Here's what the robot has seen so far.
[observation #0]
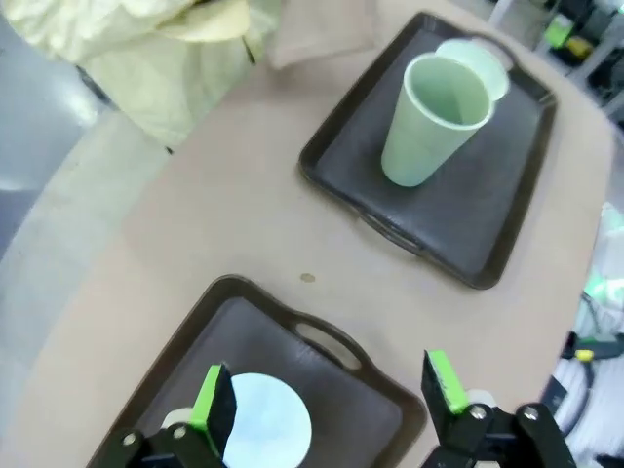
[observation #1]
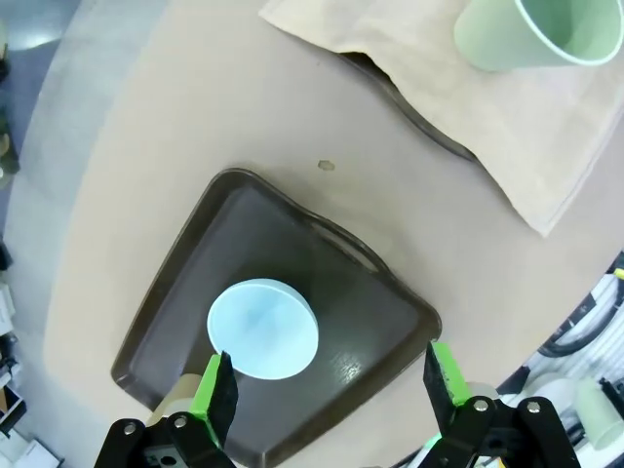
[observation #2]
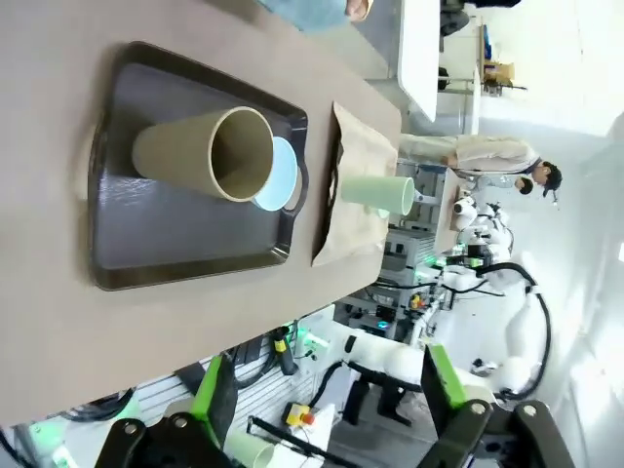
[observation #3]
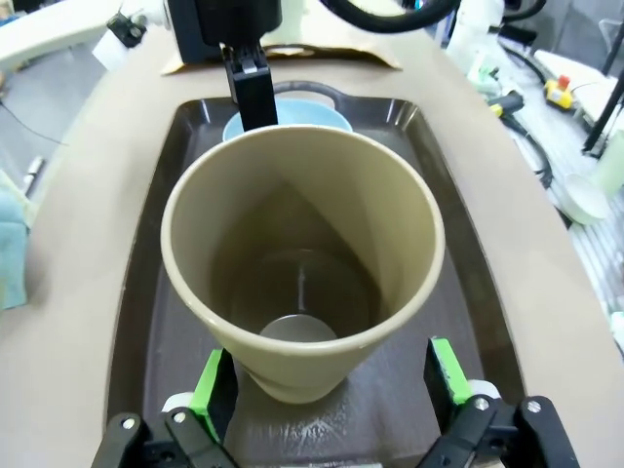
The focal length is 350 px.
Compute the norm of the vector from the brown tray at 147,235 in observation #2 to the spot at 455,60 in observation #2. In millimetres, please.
4199 mm
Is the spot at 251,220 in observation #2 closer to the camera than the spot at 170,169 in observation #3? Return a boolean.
false
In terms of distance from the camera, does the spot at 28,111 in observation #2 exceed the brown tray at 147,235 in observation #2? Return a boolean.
false
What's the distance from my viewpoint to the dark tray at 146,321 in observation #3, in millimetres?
245 mm
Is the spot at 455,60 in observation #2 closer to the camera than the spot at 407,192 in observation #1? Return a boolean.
false
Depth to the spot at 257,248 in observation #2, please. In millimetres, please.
621 mm
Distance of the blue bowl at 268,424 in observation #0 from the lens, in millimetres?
315 mm
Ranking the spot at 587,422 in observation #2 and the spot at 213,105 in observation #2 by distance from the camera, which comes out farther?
the spot at 587,422 in observation #2
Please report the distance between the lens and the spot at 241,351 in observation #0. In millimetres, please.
381 mm
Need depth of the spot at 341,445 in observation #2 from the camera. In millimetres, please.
3401 mm
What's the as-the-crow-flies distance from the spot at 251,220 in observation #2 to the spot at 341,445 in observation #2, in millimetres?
3638 mm
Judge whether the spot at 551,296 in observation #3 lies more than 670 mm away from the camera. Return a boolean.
false
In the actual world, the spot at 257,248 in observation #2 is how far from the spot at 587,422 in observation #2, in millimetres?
3741 mm
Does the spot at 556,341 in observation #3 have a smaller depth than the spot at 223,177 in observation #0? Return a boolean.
true
